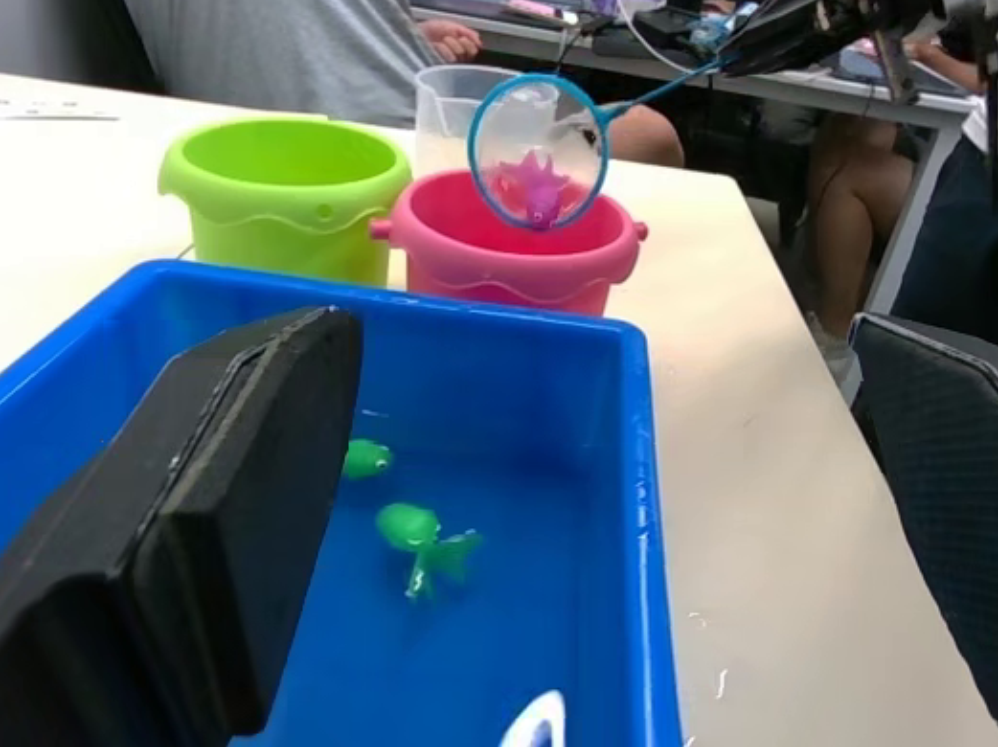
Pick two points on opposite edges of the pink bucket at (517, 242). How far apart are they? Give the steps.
Actual size ≈ 11.8 cm
Endpoints: (375, 222), (634, 260)
Size in the image = sqrt((634 - 375)^2 + (260 - 222)^2) = 262 px
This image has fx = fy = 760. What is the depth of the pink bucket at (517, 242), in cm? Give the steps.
Distance from the camera = focal length * actual size / size in the image = 760 * 11.8 / 262 = 34.2 cm
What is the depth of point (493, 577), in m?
0.26
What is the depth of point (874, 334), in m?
0.10
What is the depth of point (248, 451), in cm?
6.2
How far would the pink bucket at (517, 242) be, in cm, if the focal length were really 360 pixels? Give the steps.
Distance from the camera = focal length * actual size / size in the image = 360 * 11.8 / 262 = 16.2 cm
